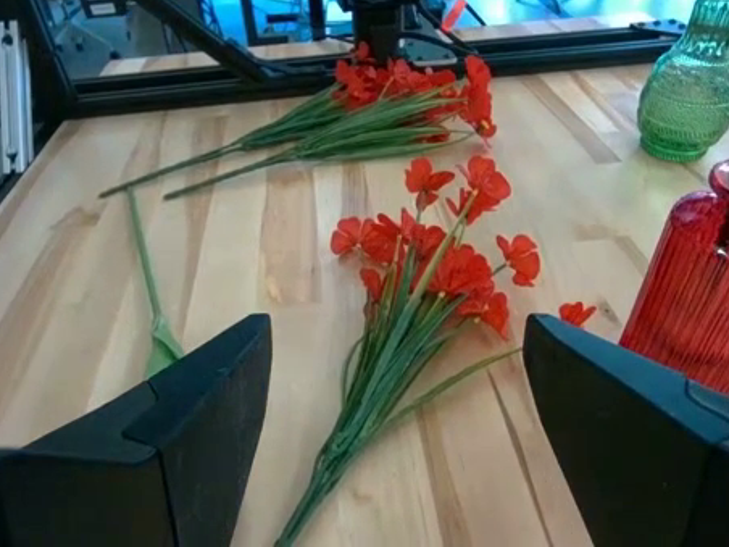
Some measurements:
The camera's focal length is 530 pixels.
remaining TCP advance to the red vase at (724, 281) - 82 mm
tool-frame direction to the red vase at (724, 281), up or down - down
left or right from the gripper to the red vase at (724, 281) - right
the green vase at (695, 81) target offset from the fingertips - right 245 mm, then up 38 mm, then forward 323 mm
